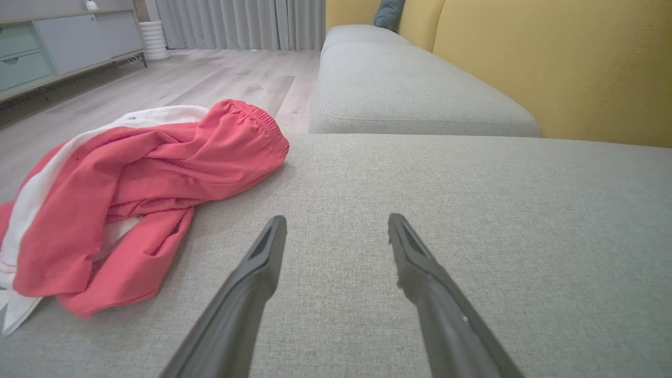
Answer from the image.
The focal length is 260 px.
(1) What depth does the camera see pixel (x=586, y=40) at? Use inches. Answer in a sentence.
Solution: Pixel (x=586, y=40) sits about 20.6 inches away.
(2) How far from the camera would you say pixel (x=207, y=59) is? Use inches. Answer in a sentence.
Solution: It's about 108.1 inches away.
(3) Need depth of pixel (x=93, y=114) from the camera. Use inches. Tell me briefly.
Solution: Depth: 57.3 inches.
